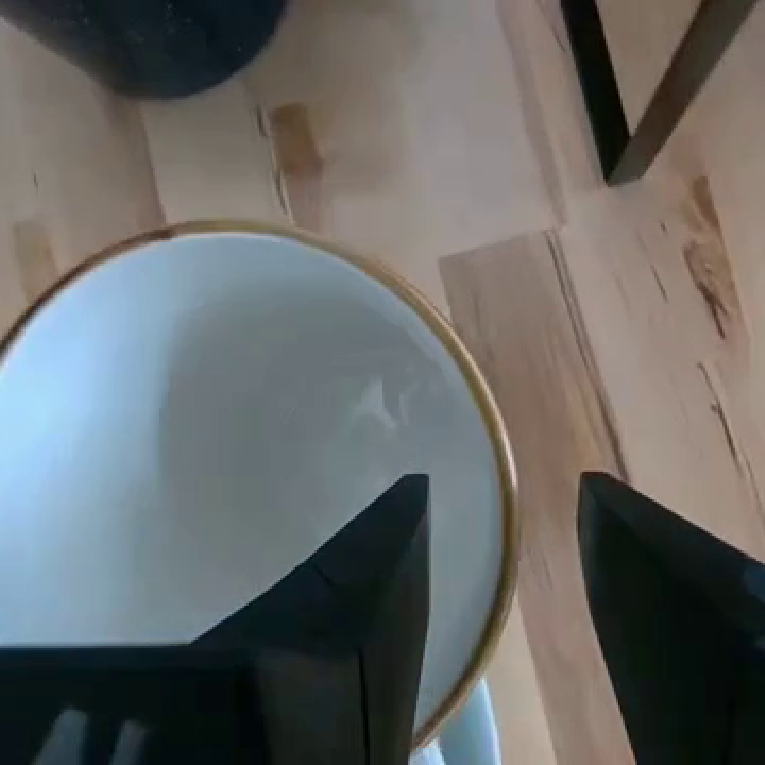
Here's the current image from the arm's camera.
Scanning the photo bottom row first and moving up, which gets encountered earlier, the black mug near [162, 49] or the white mug near [232, 379]? the white mug
To tap the white mug near [232, 379] on the edge nearest to the gripper, which edge should the gripper aim for, right or left as seen by the camera? right
If the camera rolled a full turn around its lens axis, which side of the image would the white mug near [232, 379] be on, left or right? left
Moving the black mug near [162, 49] away from the photo's centre by pushing: which side is the pusher on, left or right? right
